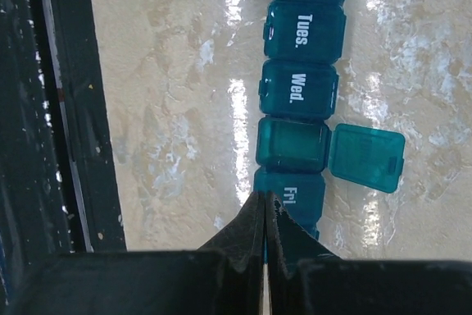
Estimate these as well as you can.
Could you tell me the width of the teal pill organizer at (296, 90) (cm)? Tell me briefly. The estimated width of the teal pill organizer at (296, 90) is 2.8cm.
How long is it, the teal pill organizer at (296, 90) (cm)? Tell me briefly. The actual length of the teal pill organizer at (296, 90) is close to 4.1cm.
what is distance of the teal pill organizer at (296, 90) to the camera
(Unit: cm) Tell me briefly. The estimated depth of the teal pill organizer at (296, 90) from the camera is 16.7cm.
